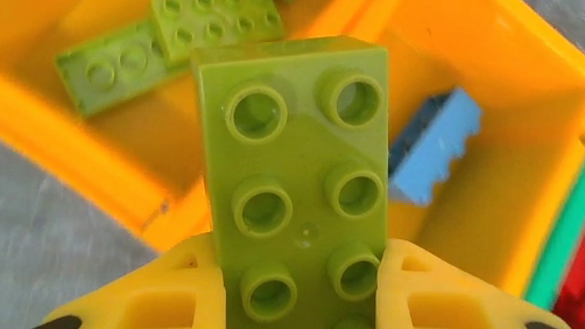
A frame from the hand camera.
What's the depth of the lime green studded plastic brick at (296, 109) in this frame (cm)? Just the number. 7.3
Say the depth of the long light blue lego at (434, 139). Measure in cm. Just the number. 23.2
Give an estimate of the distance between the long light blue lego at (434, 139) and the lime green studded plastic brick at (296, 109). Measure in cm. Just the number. 17.5
